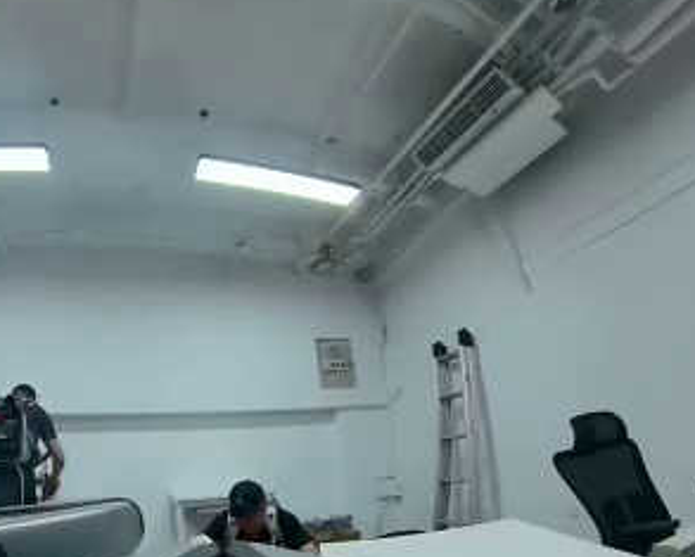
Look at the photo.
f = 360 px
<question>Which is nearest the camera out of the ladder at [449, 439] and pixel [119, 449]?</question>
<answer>It looks like pixel [119, 449] is nearer.</answer>
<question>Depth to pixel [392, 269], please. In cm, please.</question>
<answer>I'd estimate 394.3 cm.</answer>
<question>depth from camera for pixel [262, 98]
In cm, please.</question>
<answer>I'd say 236.3 cm.</answer>
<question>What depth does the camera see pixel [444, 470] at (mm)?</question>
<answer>About 2685 mm from the camera.</answer>
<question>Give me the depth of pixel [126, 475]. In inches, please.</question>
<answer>Pixel [126, 475] sits about 81.8 in away.</answer>
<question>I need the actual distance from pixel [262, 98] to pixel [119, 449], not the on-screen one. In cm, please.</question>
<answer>Around 276.5 cm.</answer>
